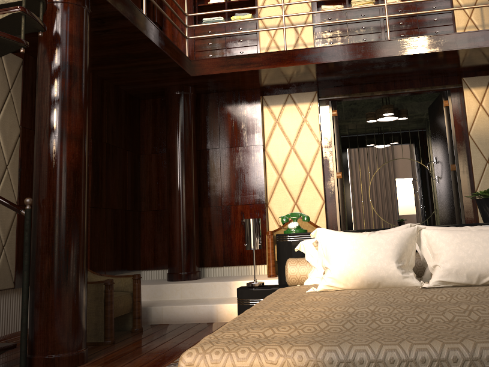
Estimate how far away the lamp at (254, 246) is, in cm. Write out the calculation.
Opposite edges: (252, 218), (254, 287)
Real size ≈ 40.6 cm
Apparent size = √((254 − 252)² + (287 − 218)²) = 69 px
Focal length ≈ 530 px
Depth = focal length × real size ÷ apparent size = 530 × 40.6 ÷ 69 = 311.9 cm
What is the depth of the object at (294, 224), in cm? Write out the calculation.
Opposite edges: (280, 220), (309, 220)
Real size ≈ 18.6 cm
Apparent size = 309 − 280 = 29 px
Depth = focal length × real size ÷ apparent size = 530 × 18.6 ÷ 29 = 339.9 cm
